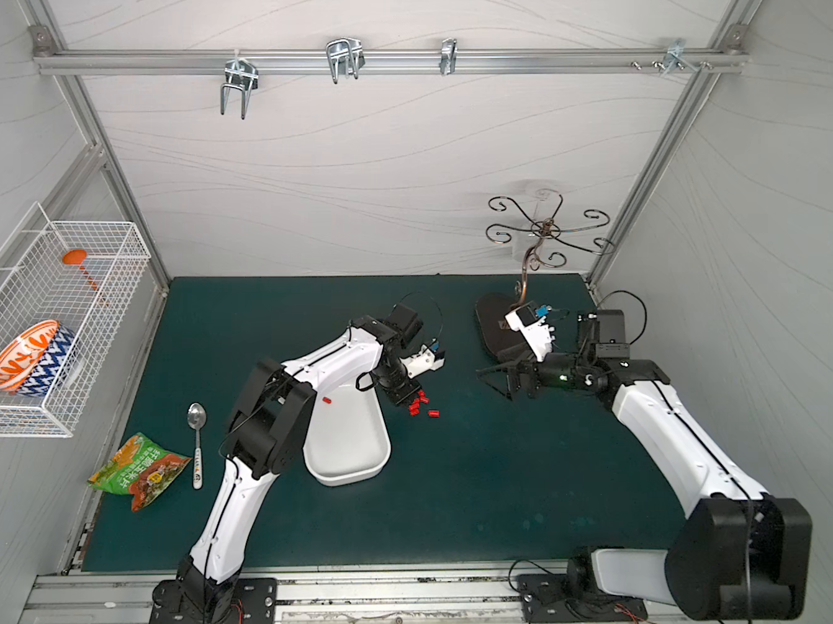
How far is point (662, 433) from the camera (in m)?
0.52
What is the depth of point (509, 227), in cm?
90.0
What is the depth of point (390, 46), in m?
0.82
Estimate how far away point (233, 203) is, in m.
1.07
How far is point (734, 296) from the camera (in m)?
0.82
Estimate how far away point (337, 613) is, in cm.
74.2
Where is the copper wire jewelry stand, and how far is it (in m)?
(546, 234), 0.881 m
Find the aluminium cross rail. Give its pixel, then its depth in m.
(46, 60), 0.779 m
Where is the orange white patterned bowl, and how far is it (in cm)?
(31, 366), 58.4 cm
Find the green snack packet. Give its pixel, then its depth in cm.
(141, 469), 85.8 cm
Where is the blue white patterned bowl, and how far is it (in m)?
(52, 371), 0.596 m
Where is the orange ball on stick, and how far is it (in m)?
(74, 257), 0.800 m
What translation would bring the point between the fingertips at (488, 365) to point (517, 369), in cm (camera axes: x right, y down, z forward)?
2.0, -0.4, -9.8
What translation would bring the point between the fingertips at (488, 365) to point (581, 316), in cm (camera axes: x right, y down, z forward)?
10.8, -8.8, -12.4
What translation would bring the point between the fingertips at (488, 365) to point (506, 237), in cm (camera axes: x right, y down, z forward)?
4.2, -23.6, 2.6
